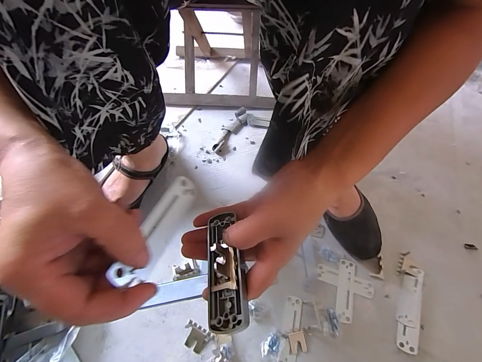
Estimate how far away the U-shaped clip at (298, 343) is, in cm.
37.5
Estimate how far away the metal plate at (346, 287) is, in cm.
41.7
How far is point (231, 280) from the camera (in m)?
0.215
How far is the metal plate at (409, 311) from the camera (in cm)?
40.3
